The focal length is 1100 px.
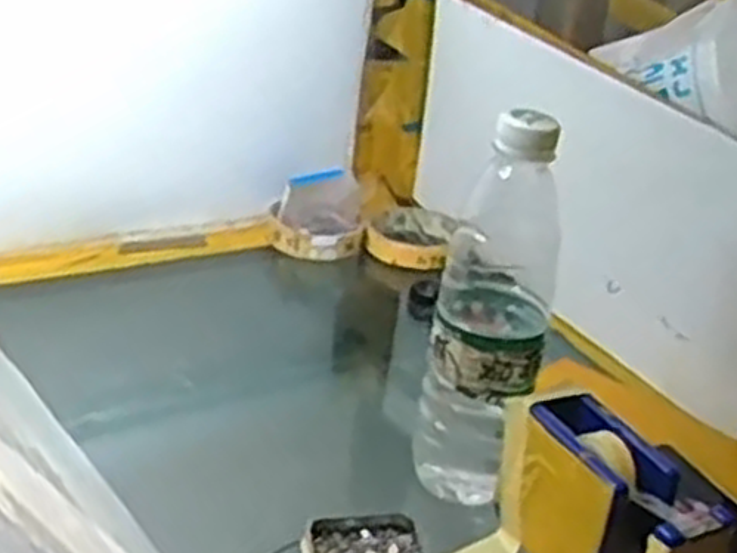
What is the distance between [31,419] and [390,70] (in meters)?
0.494

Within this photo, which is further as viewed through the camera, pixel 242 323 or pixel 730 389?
pixel 242 323

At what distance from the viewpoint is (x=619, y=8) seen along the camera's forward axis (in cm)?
102.8

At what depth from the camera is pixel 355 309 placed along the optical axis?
3.751ft

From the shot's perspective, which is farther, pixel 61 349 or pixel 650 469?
pixel 61 349

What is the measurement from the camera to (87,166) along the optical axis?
3.114ft

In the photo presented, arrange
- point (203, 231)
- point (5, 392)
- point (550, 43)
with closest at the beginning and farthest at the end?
point (5, 392), point (550, 43), point (203, 231)

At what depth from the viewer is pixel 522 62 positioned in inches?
34.20

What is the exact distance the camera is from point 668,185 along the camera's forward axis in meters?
0.747

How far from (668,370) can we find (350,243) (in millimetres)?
294

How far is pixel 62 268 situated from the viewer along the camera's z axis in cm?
89.1

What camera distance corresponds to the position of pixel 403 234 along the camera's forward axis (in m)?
1.018

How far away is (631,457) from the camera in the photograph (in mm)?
551

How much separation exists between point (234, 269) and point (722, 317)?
43.4 centimetres

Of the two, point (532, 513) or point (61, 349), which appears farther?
point (61, 349)

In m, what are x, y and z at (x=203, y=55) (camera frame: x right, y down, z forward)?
(-0.142, -0.191, 0.970)

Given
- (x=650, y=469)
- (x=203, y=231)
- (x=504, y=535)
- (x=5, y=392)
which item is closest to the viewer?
(x=650, y=469)

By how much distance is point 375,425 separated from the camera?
1.137 meters

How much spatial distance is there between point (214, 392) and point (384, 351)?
219 mm

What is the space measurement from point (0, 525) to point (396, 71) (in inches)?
22.68

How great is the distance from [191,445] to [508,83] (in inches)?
16.15

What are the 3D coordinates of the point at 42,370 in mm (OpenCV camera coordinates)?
(-257, 74, 907)

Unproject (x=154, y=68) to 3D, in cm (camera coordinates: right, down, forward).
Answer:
(-18.1, -17.7, 96.0)
